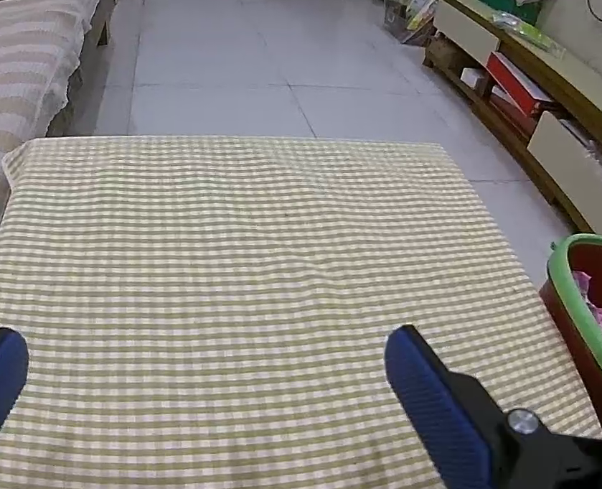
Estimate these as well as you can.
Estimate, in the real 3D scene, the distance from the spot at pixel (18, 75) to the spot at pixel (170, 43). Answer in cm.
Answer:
It comes to 129 centimeters.
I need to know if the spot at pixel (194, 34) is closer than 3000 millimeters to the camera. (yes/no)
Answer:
Yes.
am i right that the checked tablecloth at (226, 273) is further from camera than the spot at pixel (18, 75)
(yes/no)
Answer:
No.
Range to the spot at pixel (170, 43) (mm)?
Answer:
I'd estimate 1814 millimeters.
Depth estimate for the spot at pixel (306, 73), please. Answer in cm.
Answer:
I'd estimate 177 centimeters.
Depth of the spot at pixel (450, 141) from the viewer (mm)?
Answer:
It's about 1582 millimeters away.
